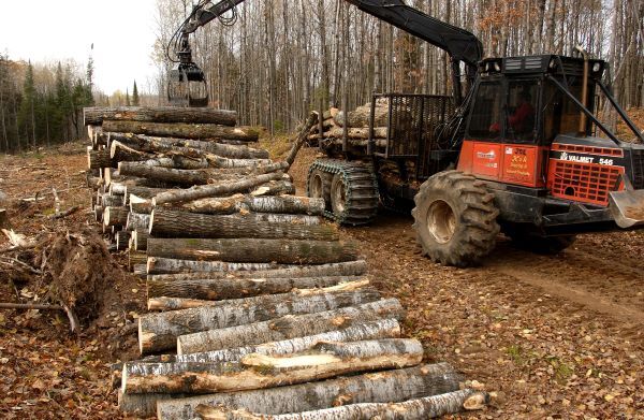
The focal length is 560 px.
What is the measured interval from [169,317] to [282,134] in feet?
89.5

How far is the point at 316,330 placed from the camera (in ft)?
18.2

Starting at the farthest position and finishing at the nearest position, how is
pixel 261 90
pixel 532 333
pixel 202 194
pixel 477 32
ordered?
pixel 261 90 > pixel 477 32 > pixel 202 194 > pixel 532 333

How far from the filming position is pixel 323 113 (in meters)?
13.8

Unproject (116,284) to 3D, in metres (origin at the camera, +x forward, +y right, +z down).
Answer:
(6.78, -2.47, 0.89)

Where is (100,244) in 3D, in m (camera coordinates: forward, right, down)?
(6.98, -2.75, 0.43)

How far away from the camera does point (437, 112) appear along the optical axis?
422 inches

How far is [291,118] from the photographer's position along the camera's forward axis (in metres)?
40.2

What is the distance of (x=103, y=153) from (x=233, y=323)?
582 centimetres

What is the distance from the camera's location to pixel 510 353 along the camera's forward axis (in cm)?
588

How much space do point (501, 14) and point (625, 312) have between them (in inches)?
667

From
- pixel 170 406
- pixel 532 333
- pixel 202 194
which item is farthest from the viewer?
pixel 202 194

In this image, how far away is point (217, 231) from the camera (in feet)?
23.6

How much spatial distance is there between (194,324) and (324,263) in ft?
7.75

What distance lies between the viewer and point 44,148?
3981 cm

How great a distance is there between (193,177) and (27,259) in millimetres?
2645

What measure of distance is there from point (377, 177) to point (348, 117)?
1.54m

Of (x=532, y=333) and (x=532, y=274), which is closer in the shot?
(x=532, y=333)

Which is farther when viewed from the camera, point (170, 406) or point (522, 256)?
point (522, 256)

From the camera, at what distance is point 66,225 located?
36.3 ft

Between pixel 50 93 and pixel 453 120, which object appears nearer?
pixel 453 120

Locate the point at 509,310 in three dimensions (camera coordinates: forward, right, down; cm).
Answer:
(697, 232, 125)

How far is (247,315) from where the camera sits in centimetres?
561
